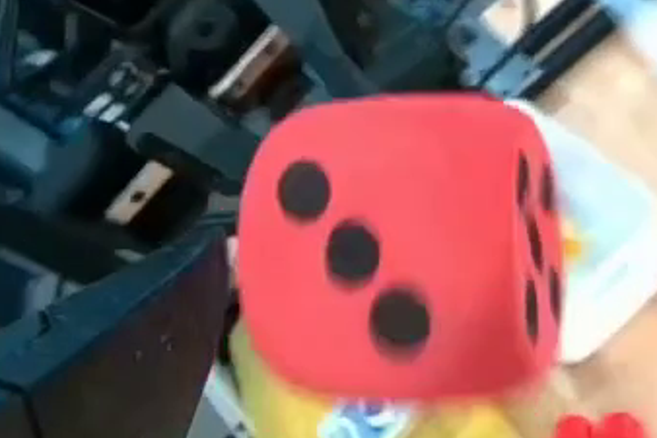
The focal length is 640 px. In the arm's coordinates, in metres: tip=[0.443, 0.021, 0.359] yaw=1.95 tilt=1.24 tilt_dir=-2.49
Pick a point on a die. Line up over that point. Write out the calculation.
Die: at (395, 244)
Going straight down, the gripper lands: below the picture
Offset right in the picture ≈ -0.031 m
Offset up in the picture ≈ 0.030 m
Picture right, in the arm's axes = (cos(yaw), sin(yaw)) = (cos(1.95), sin(1.95)) = (-0.370, 0.929)
Picture up, in the arm's axes = (-sin(yaw), cos(yaw)) = (-0.929, -0.370)
Move = offset right × picture right + offset up × picture up = -0.031 × (-0.370, 0.929) + 0.030 × (-0.929, -0.370) = (-0.016, -0.040) m
Target = tip + move = (0.443, 0.021) + (-0.016, -0.040) = (0.427, -0.019) m
Length of the move = √((-0.016)² + (-0.040)²) = 0.043 m
Lined up before the move (within 0.02 m)? 0.043 ≥ 0.02, so no
